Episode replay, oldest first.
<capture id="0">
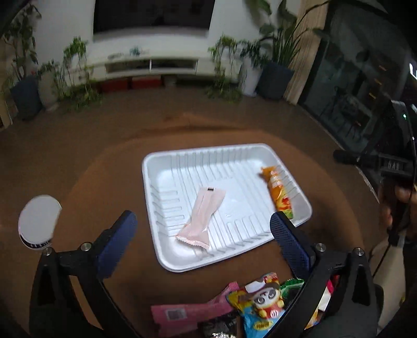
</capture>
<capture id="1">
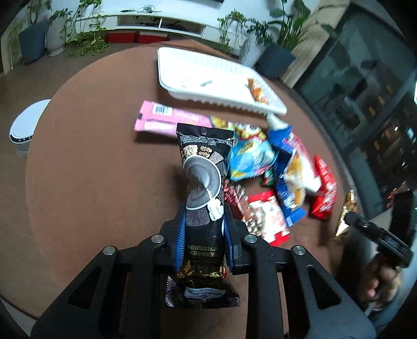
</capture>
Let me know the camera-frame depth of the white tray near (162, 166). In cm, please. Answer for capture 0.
31.5 cm
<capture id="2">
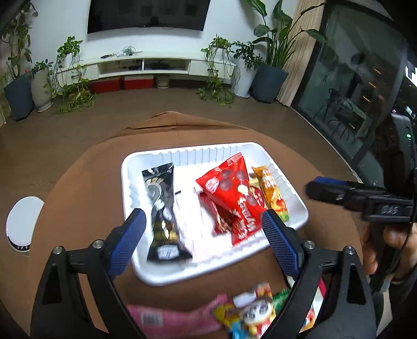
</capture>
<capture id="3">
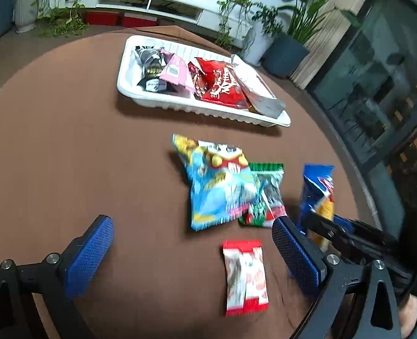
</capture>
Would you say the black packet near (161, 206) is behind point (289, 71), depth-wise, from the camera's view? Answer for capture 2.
no
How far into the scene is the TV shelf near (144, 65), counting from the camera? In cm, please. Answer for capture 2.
151.4 cm
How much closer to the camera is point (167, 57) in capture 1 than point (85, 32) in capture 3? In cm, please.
92.7 cm
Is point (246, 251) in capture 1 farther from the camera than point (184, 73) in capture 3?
no
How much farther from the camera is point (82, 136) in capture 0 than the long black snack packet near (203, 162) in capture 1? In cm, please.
110.6 cm
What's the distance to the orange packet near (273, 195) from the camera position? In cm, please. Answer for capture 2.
29.6 cm
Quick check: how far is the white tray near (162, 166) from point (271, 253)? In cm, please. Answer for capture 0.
27.0 cm
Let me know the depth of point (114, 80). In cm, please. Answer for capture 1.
21.5 cm
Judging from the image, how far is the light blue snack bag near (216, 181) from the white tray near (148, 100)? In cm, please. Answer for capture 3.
14.8 cm
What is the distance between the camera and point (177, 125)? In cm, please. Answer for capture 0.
41.6 cm
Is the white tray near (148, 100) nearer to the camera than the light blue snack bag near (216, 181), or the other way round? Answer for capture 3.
the light blue snack bag
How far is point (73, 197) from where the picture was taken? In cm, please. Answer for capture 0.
22.9 cm
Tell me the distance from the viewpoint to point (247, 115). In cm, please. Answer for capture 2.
182.8 cm
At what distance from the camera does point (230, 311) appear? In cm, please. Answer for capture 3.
13.8 cm
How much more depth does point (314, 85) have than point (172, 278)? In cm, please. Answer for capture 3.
230.0 cm
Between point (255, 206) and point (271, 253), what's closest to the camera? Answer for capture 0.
point (271, 253)
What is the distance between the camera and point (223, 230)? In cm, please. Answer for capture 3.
19.2 cm
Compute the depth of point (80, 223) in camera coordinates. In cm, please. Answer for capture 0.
20.3 cm
